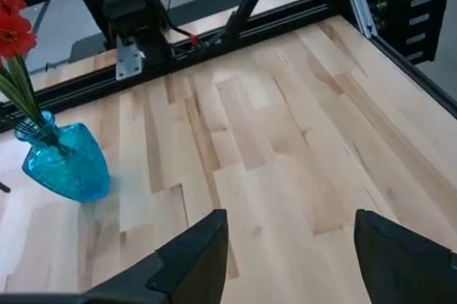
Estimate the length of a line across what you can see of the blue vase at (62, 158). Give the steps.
Real size ≈ 8.9 cm
Endpoints: (51, 190), (75, 123)
Size in pixels = √((75 - 51)² + (190 - 123)²) = 71 px
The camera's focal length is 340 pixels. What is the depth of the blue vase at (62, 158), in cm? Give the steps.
Depth = focal length × real size / size in pixels = 340 × 8.9 / 71 = 42.6 cm
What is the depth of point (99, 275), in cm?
38.8
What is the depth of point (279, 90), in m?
0.54
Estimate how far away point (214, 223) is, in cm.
9.3
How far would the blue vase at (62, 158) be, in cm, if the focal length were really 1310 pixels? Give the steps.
Depth = focal length × real size / size in pixels = 1310 × 8.9 / 71 = 164.2 cm
